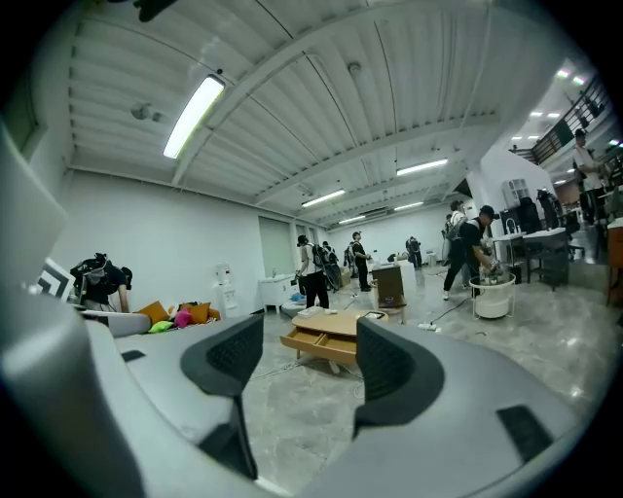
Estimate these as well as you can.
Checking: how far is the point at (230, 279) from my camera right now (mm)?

2512 mm.

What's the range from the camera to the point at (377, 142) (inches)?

About 79.8 in.

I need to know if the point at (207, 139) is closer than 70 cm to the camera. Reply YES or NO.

NO

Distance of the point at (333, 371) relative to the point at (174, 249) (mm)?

The distance is about 2862 mm.

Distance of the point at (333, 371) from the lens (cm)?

110.1 cm.

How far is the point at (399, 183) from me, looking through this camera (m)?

About 3.489 m.

